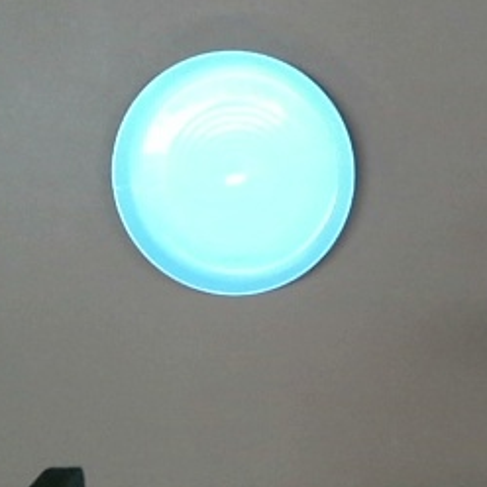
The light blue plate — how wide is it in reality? Approximately 186 millimetres
